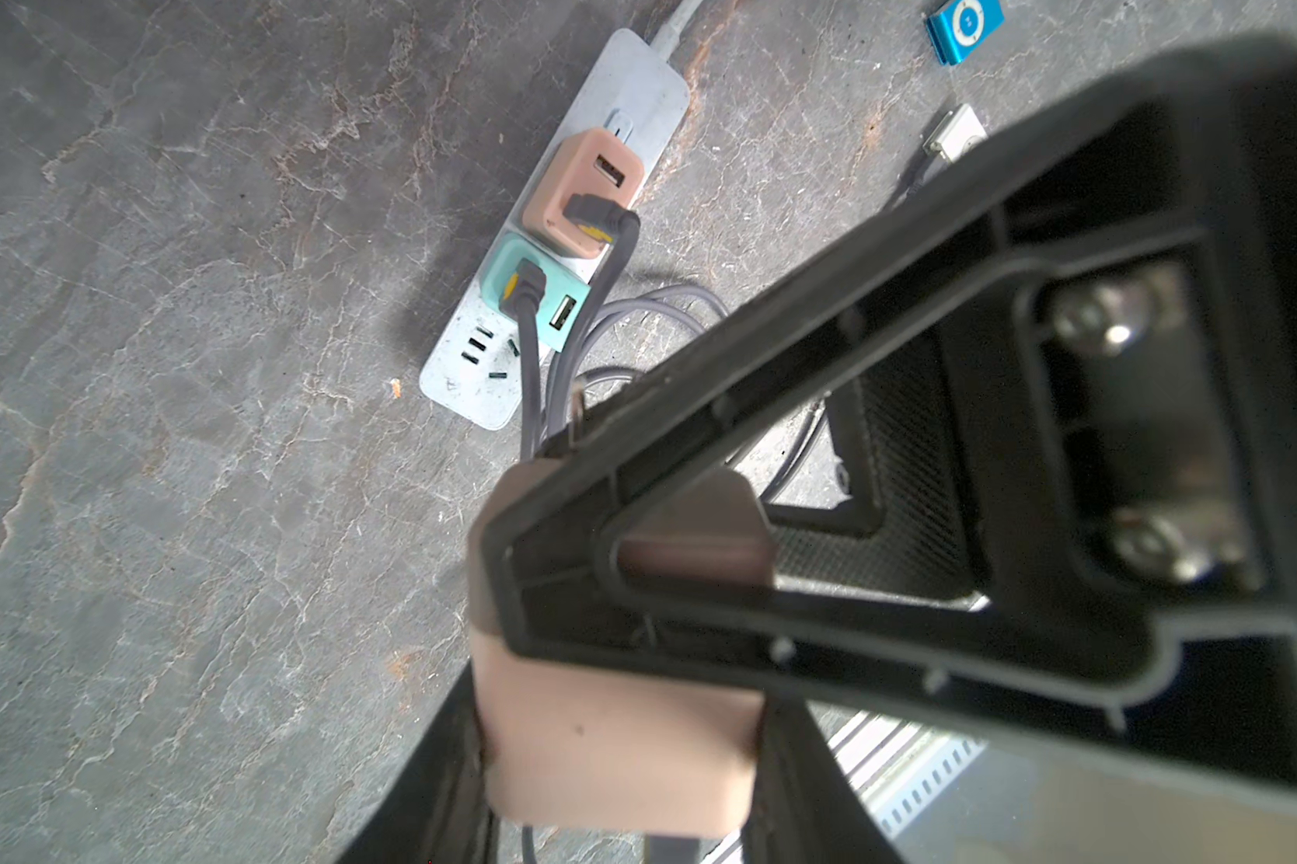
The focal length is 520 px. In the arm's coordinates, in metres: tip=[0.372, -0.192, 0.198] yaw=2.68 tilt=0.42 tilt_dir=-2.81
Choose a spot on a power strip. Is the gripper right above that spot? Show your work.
Power strip: pixel (647, 81)
Spot straight below the gripper: (614, 678)
Error right in the picture ~ 0.063 m
Error up in the picture ~ 0.149 m
Picture right, in the arm's axes = (cos(yaw), sin(yaw)) = (cos(2.68), sin(2.68)) = (-0.895, 0.445)
Picture up, in the arm's axes = (-sin(yaw), cos(yaw)) = (-0.445, -0.895)
Move = error right * picture right + error up * picture up = 0.063 * (-0.895, 0.445) + 0.149 * (-0.445, -0.895) = (-0.123, -0.105) m
New position = tip + move = (0.372, -0.192) + (-0.123, -0.105) = (0.249, -0.297) m
Distance to move = sqrt((-0.123)**2 + (-0.105)**2) = 0.162 m
Lined up (within 0.02 m)? 0.162 >= 0.02, so no
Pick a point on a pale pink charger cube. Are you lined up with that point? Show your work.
Pale pink charger cube: pixel (611, 738)
Spot straight below the gripper: (614, 678)
Error right in the picture ~ -0.007 m
Error up in the picture ~ 0.008 m (as if seen from straight overhead; perspective puts the point's pixel below the landing spot)
Picture right, in the arm's axes = (cos(yaw), sin(yaw)) = (cos(2.68), sin(2.68)) = (-0.895, 0.445)
Picture up, in the arm's axes = (-sin(yaw), cos(yaw)) = (-0.445, -0.895)
Move = error right * picture right + error up * picture up = -0.007 * (-0.895, 0.445) + 0.008 * (-0.445, -0.895) = (0.003, -0.010) m
New position = tip + move = (0.372, -0.192) + (0.003, -0.010) = (0.375, -0.202) m
Distance to move = sqrt(0.003**2 + (-0.010)**2) = 0.010 m
Lined up (within 0.02 m)? 0.010 < 0.02, so yes
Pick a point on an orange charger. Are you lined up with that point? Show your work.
Orange charger: pixel (562, 165)
Spot straight below the gripper: (614, 678)
Error right in the picture ~ 0.016 m (as if seen from straight overhead; perspective puts the point's pixel left of the landing spot)
Error up in the picture ~ 0.106 m
Picture right, in the arm's axes = (cos(yaw), sin(yaw)) = (cos(2.68), sin(2.68)) = (-0.895, 0.445)
Picture up, in the arm's axes = (-sin(yaw), cos(yaw)) = (-0.445, -0.895)
Move = error right * picture right + error up * picture up = 0.016 * (-0.895, 0.445) + 0.106 * (-0.445, -0.895) = (-0.061, -0.088) m
New position = tip + move = (0.372, -0.192) + (-0.061, -0.088) = (0.311, -0.280) m
Distance to move = sqrt((-0.061)**2 + (-0.088)**2) = 0.107 m
Lined up (within 0.02 m)? 0.107 >= 0.02, so no
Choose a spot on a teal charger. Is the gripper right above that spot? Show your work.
Teal charger: pixel (498, 259)
Spot straight below the gripper: (614, 678)
Error right in the picture ~ -0.007 m
Error up in the picture ~ 0.076 m
Picture right, in the arm's axes = (cos(yaw), sin(yaw)) = (cos(2.68), sin(2.68)) = (-0.895, 0.445)
Picture up, in the arm's axes = (-sin(yaw), cos(yaw)) = (-0.445, -0.895)
Move = error right * picture right + error up * picture up = -0.007 * (-0.895, 0.445) + 0.076 * (-0.445, -0.895) = (-0.028, -0.071) m
New position = tip + move = (0.372, -0.192) + (-0.028, -0.071) = (0.344, -0.263) m
Distance to move = sqrt((-0.028)**2 + (-0.071)**2) = 0.076 m
Lined up (within 0.02 m)? 0.076 >= 0.02, so no
